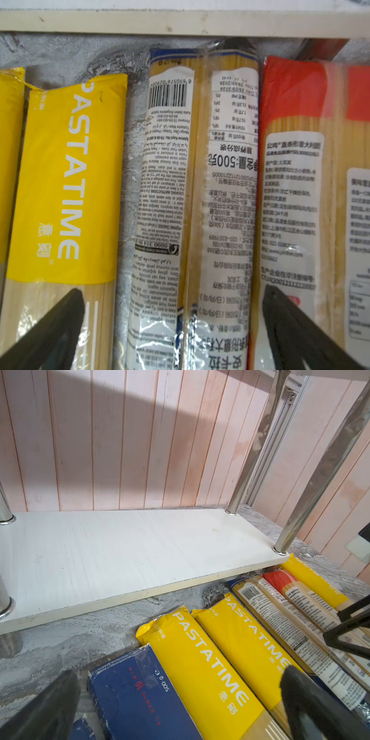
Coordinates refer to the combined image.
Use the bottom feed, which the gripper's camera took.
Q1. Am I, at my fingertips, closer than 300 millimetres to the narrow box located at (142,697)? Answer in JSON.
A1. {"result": true}

